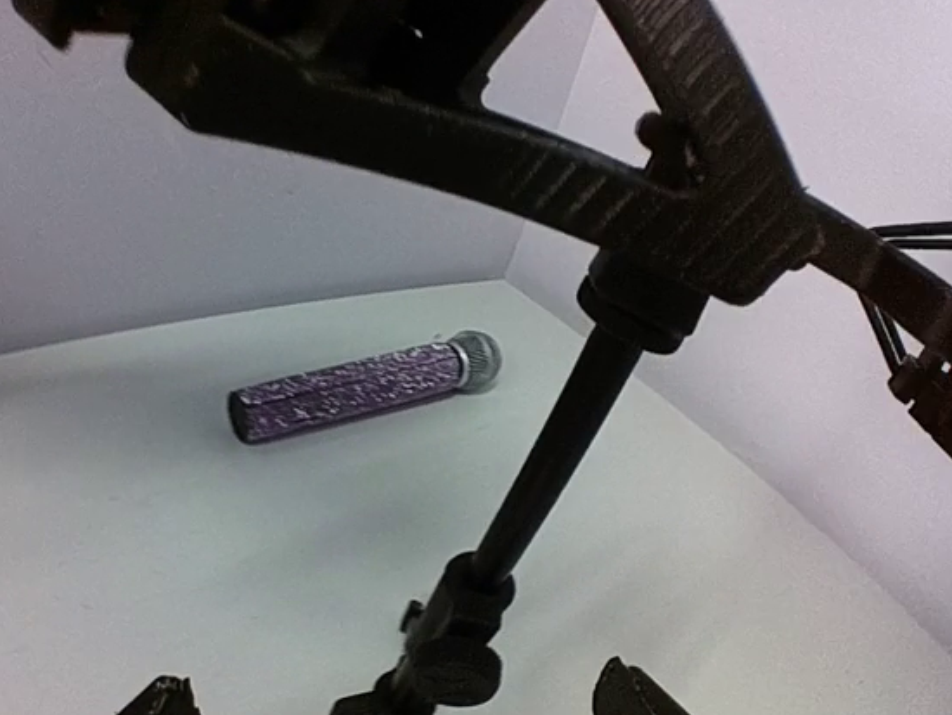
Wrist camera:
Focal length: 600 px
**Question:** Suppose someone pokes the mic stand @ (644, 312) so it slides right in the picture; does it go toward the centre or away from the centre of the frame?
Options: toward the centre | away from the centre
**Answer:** away from the centre

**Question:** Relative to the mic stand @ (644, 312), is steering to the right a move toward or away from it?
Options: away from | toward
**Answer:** toward

